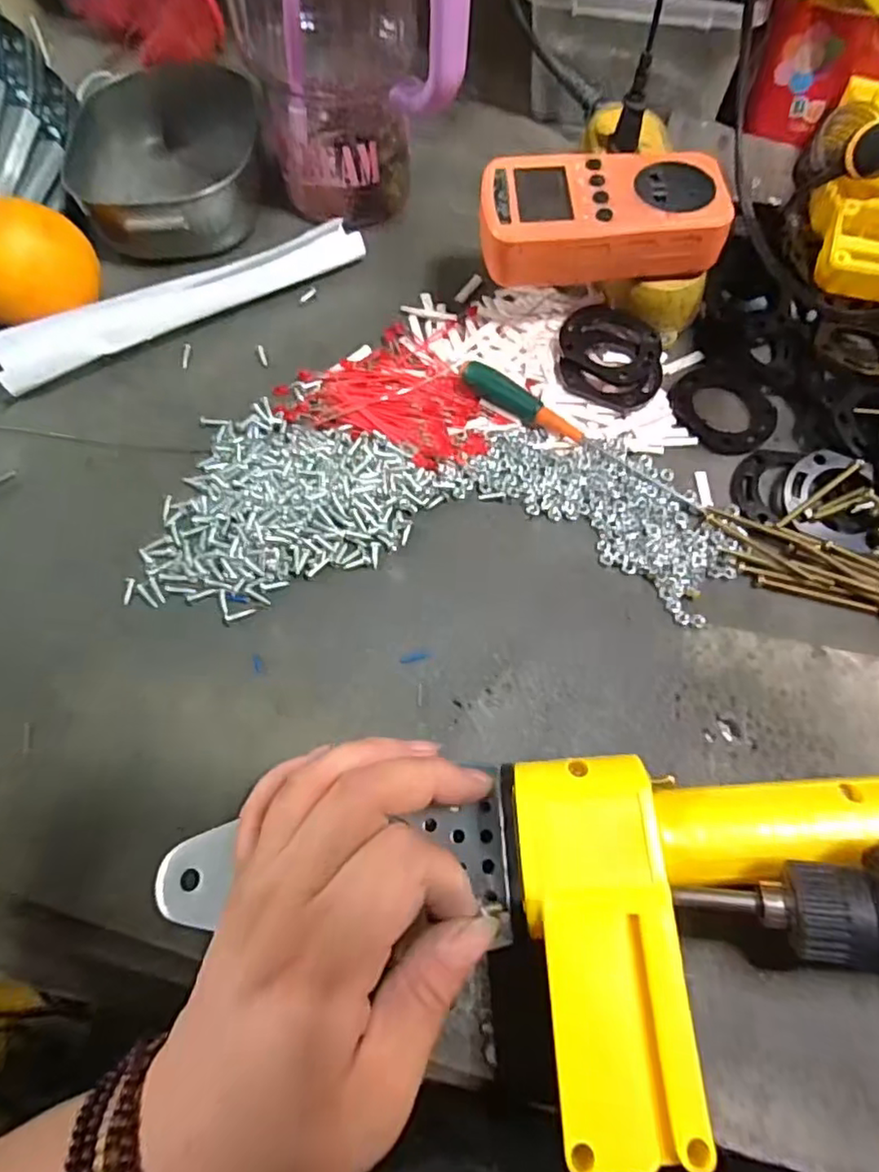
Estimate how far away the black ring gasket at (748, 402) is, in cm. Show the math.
Edge pixels: (686, 373), (761, 446)
True span ≈ 5.9 cm
Span in the image = √((761 − 686)² + (446 − 373)²) = 105 px
Focal length ≈ 620 px
Distance from the camera = focal length × true span / span in the image = 620 × 5.9 / 105 = 34.8 cm
